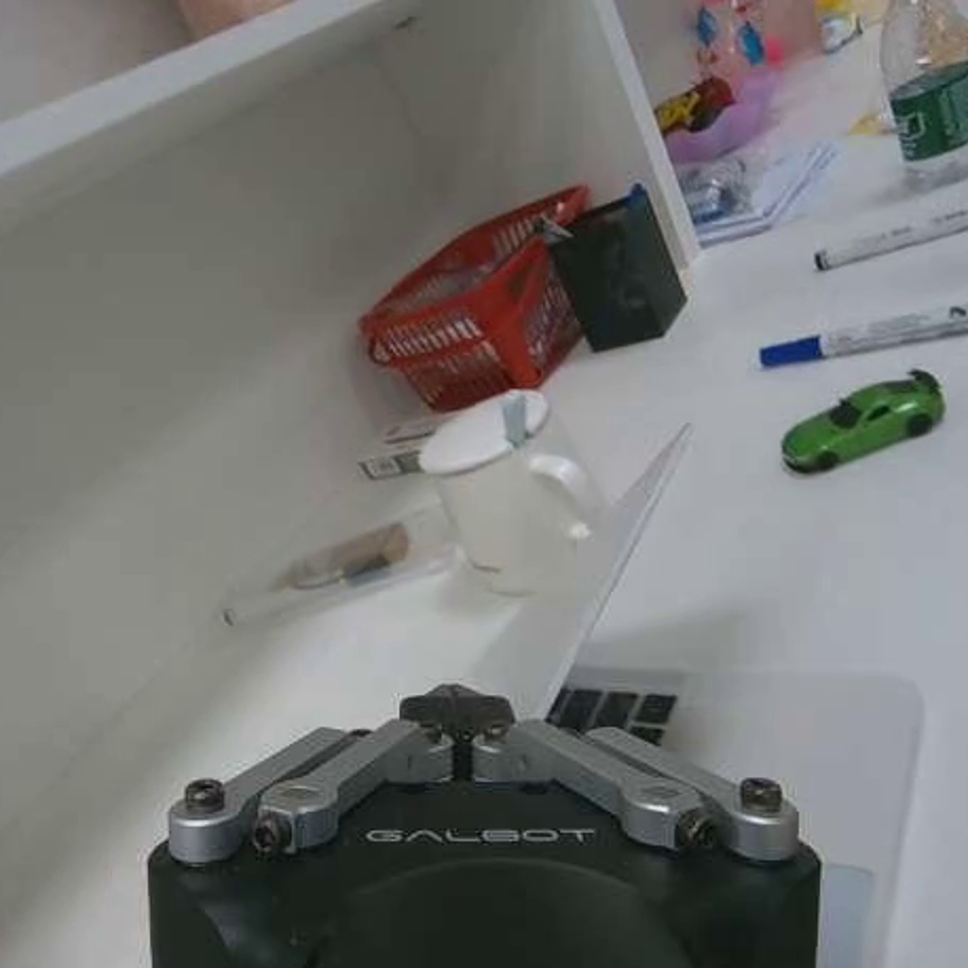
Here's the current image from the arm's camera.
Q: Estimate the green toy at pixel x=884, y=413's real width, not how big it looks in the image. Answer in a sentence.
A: The green toy at pixel x=884, y=413 has a width of 33 millimetres.
